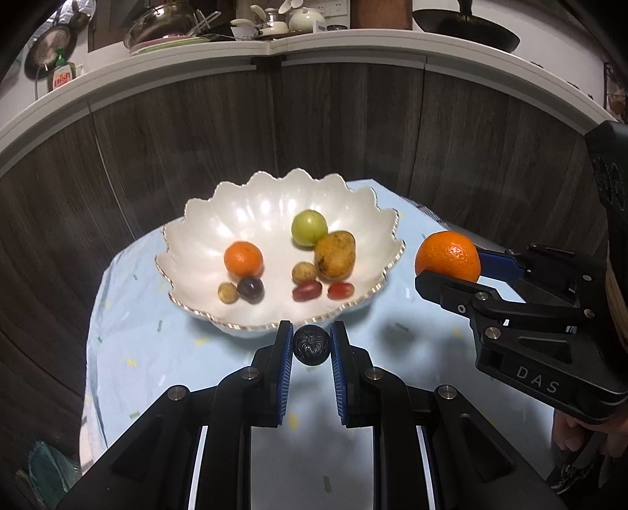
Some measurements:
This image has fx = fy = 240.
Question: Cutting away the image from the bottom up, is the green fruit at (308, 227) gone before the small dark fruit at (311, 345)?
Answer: No

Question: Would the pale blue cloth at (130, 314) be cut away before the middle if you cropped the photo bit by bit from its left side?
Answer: Yes

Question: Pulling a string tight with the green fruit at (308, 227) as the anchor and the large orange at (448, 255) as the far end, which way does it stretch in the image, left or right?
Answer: Right

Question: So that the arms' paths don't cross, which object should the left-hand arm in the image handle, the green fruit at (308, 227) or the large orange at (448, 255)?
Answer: The green fruit

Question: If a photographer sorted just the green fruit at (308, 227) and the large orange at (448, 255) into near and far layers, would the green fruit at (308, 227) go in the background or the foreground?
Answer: The background

